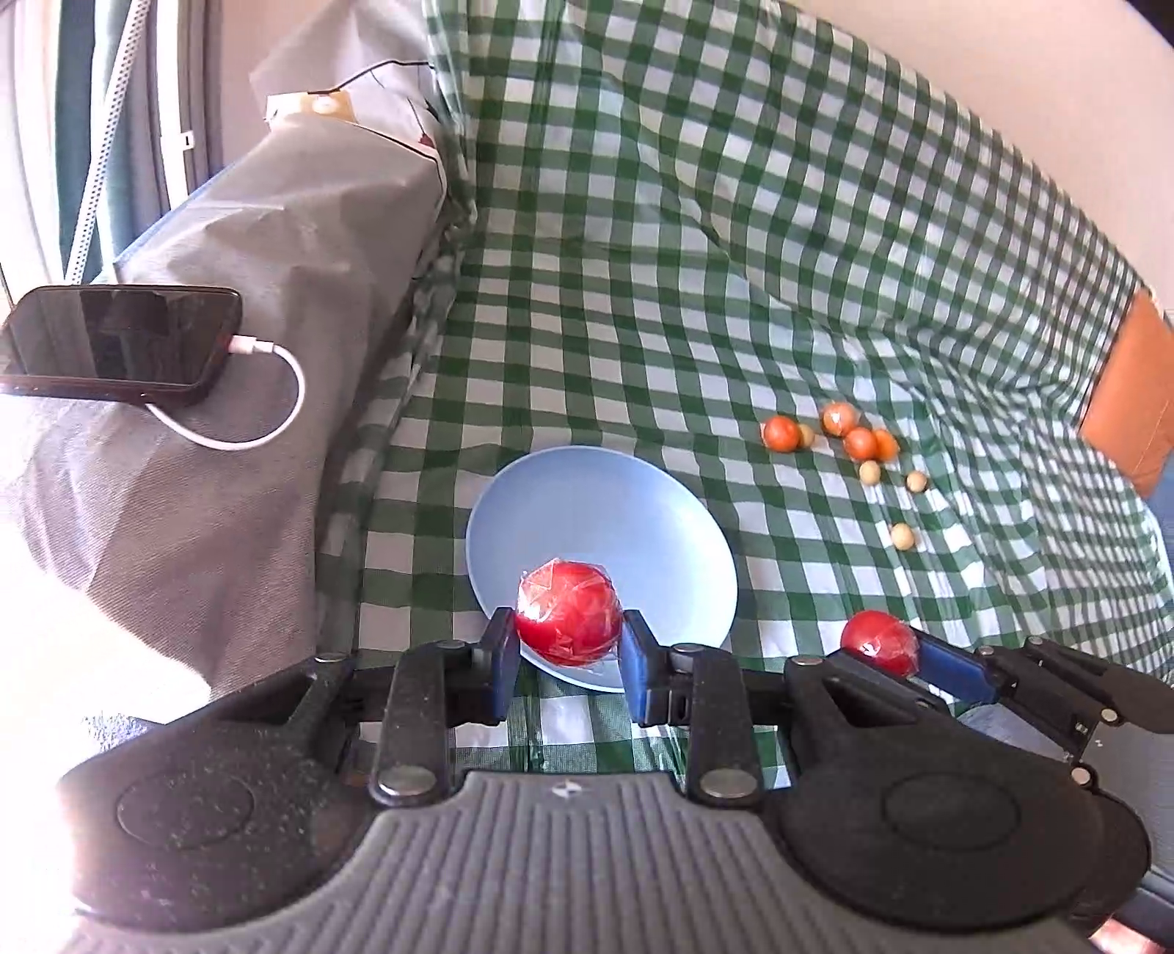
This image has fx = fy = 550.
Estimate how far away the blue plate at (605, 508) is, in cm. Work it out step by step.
True span ≈ 19.5 cm
Edges: (469, 518), (733, 563)
Apparent span = √((733 - 469)² + (563 - 518)²) = 268 px
Distance from the camera = focal length · true span / apparent span = 550 · 19.5 / 268 = 40.0 cm
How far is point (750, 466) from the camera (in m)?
0.505
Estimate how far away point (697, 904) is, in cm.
4.0
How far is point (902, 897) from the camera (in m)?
0.035
